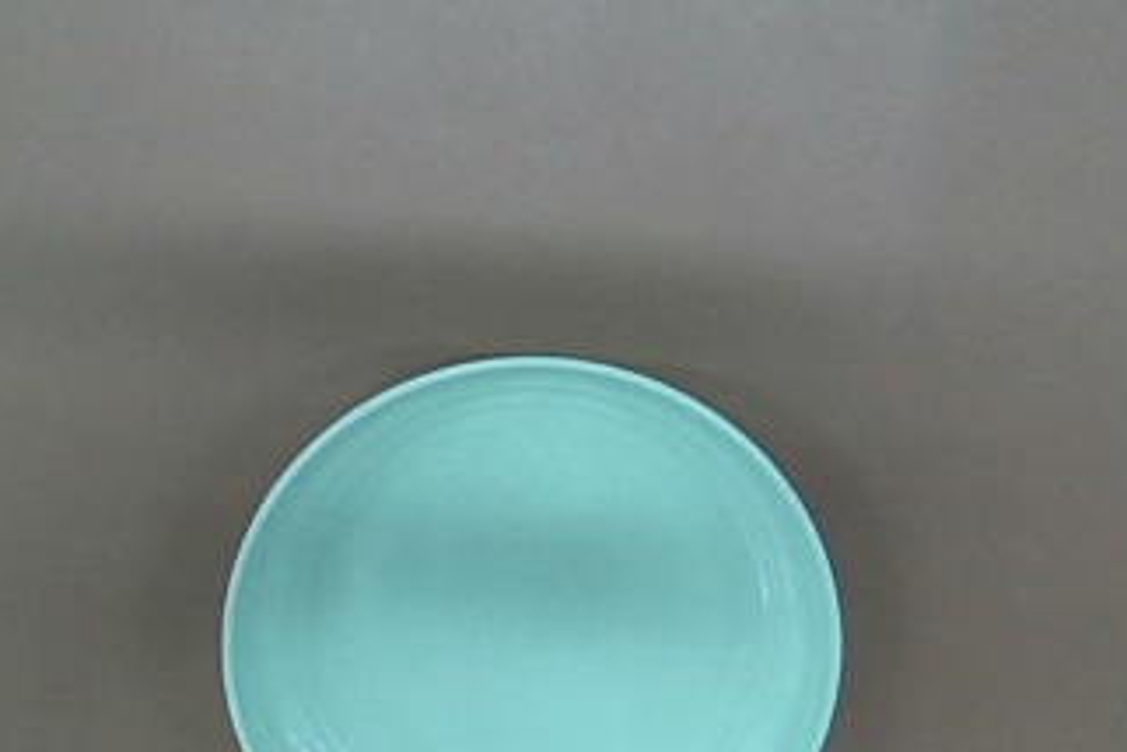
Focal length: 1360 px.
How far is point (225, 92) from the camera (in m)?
0.42
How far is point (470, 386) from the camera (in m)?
0.43
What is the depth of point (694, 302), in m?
0.44
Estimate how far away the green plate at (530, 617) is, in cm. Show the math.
True size ≈ 19.6 cm
Edge pixels: (225, 645), (838, 645)
Size in the image = 838 − 225 = 613 px
Distance from the camera = focal length × true size / size in the image = 1360 × 19.6 / 613 = 43.5 cm
